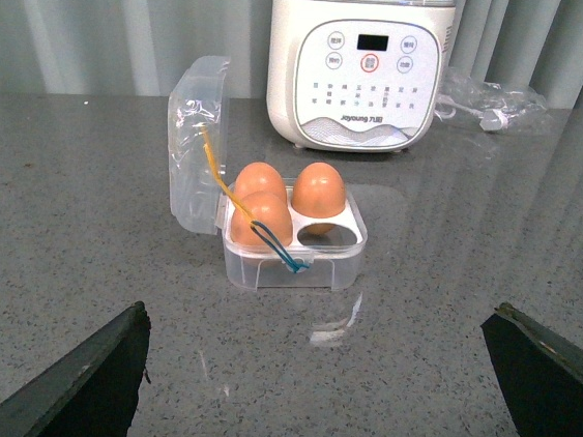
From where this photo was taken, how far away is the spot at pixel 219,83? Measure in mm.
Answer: about 230 millimetres
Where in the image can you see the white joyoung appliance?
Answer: 363,80
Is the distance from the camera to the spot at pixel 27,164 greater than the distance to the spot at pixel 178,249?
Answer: yes
